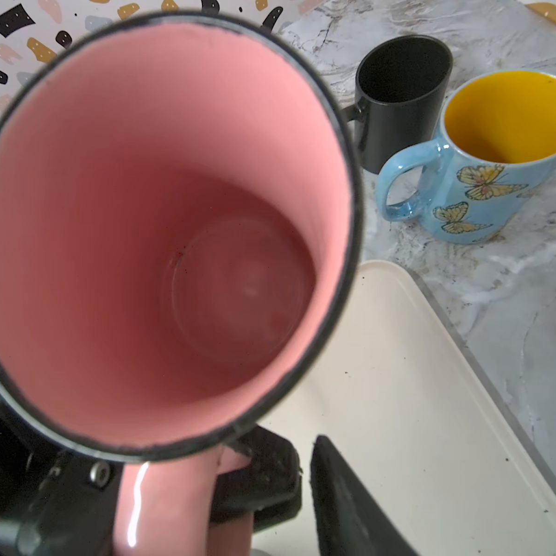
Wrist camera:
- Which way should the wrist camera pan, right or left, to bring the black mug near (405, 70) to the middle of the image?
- Right
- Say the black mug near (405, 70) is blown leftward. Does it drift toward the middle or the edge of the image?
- The middle
